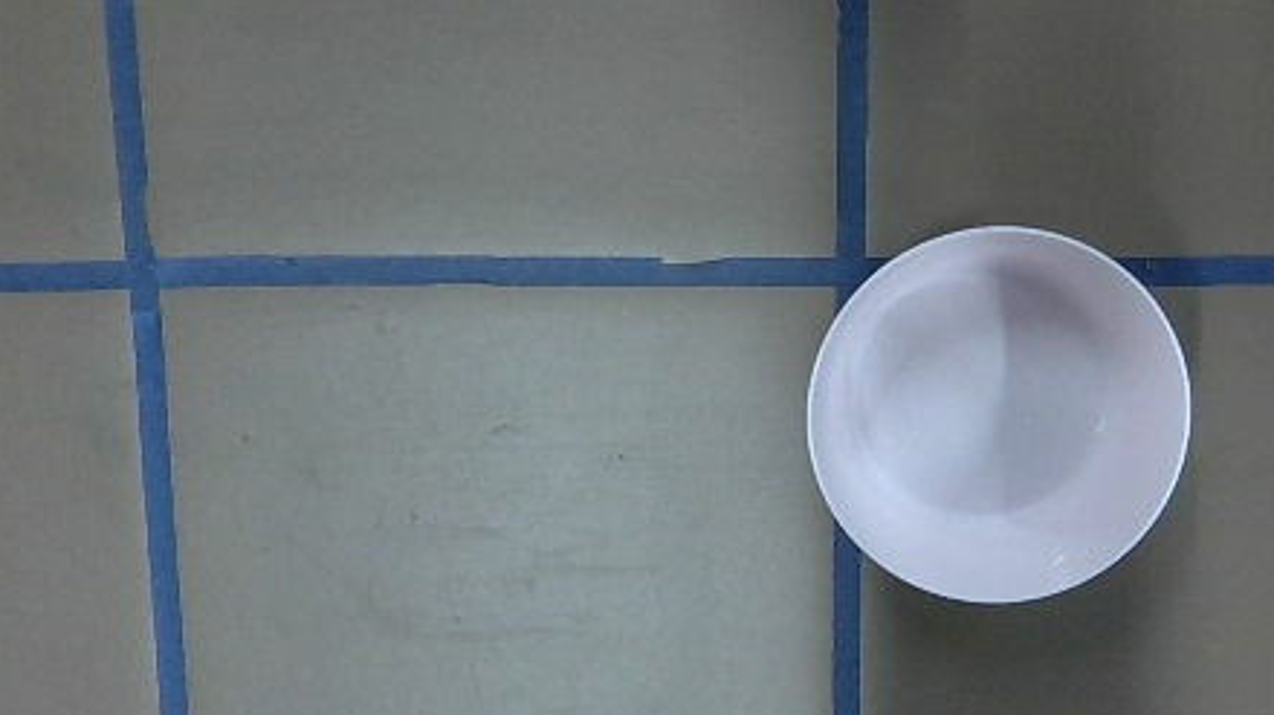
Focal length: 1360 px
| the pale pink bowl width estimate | 12.1 centimeters |
